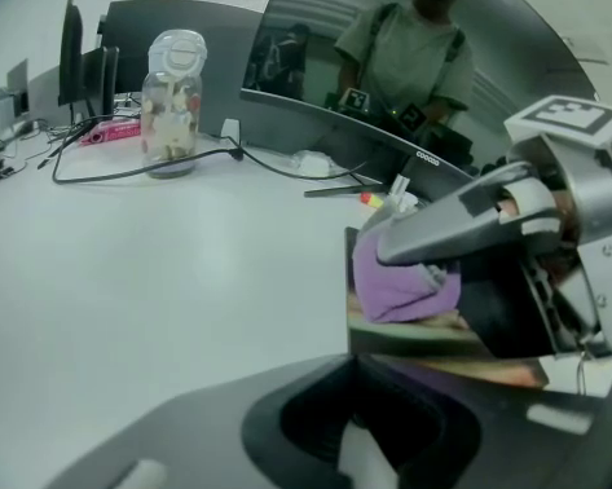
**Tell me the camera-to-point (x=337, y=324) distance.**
Roughly 5.0 inches.

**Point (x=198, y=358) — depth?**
Somewhere near 3.8 inches.

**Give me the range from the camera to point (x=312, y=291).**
Its depth is about 5.8 inches.

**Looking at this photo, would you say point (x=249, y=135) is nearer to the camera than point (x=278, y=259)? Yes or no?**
No.

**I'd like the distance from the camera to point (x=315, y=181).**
I'd say 13.5 inches.

